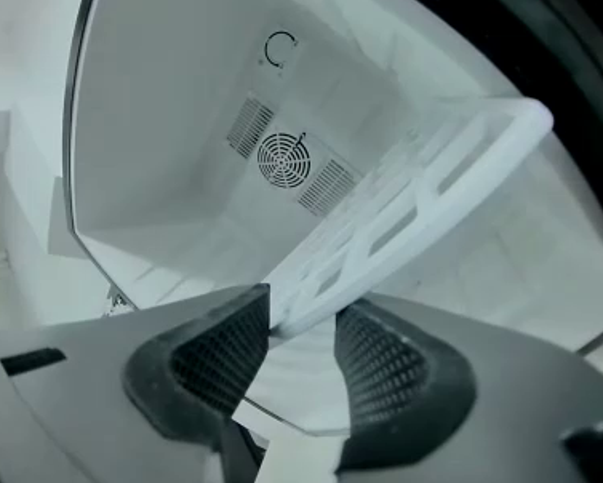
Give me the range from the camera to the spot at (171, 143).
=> 0.277 m.
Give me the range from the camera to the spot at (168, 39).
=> 0.145 m.
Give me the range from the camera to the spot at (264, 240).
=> 0.411 m.
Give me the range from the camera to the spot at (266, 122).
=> 0.293 m.
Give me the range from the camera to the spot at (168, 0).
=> 0.112 m.
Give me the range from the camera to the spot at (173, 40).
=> 0.151 m.
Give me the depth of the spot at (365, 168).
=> 0.291 m.
